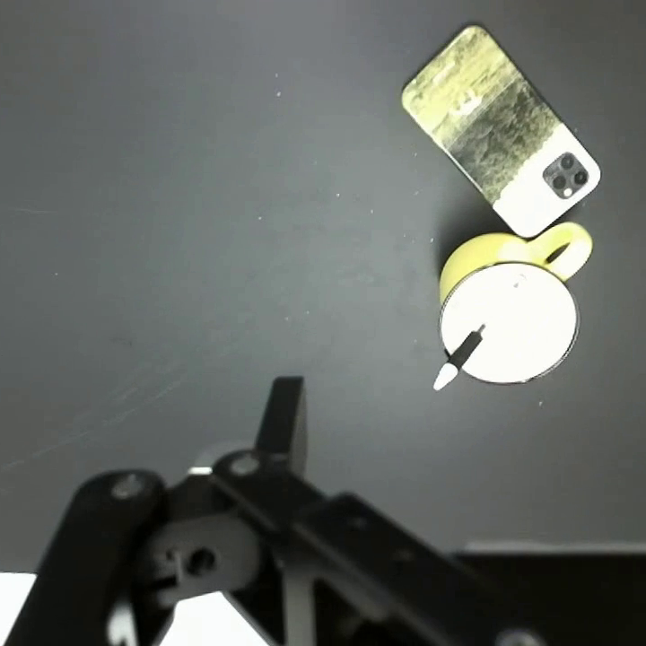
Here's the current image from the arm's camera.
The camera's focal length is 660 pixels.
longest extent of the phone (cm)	15
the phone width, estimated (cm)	7
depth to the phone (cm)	47
